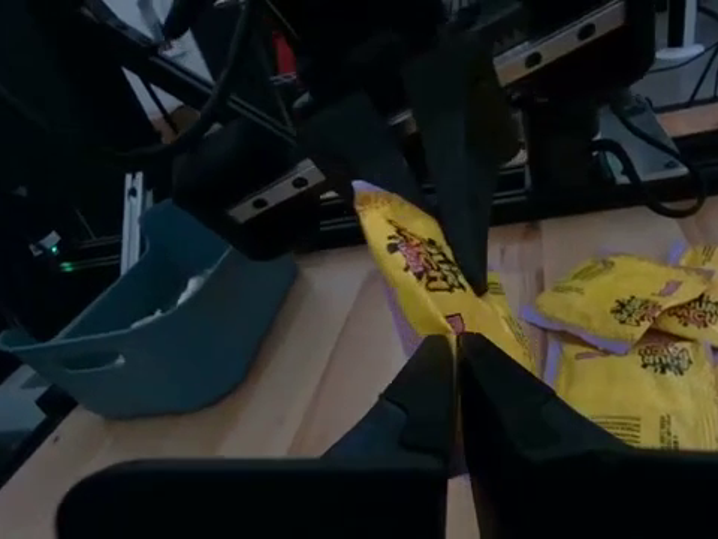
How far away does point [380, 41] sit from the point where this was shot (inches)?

6.9 in

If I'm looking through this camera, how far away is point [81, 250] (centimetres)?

61.2 cm

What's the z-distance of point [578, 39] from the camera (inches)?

6.6 in

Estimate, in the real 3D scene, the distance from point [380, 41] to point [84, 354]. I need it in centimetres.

23.9 cm

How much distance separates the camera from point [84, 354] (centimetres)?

28.8 cm

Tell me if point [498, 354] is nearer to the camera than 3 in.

no

